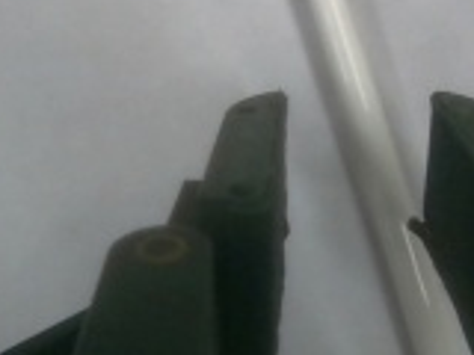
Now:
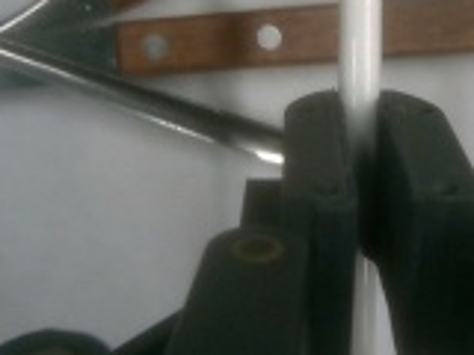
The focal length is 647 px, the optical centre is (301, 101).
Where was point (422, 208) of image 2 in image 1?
on the gripper
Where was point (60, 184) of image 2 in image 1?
out of view
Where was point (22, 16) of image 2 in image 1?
out of view
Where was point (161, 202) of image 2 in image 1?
out of view
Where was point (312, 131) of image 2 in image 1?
on the gripper
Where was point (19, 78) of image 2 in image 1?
out of view
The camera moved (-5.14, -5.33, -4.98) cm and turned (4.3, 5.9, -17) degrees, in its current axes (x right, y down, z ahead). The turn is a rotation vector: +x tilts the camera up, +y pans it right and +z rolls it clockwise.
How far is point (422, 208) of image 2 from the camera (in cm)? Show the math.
Same point in image 1: it moves with the camera, so can't triangulate
Estimated depth ≈ 7.0 cm
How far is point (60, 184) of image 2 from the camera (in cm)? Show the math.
Same point in image 1: out of view, so can't triangulate
Estimated depth ≈ 16.0 cm
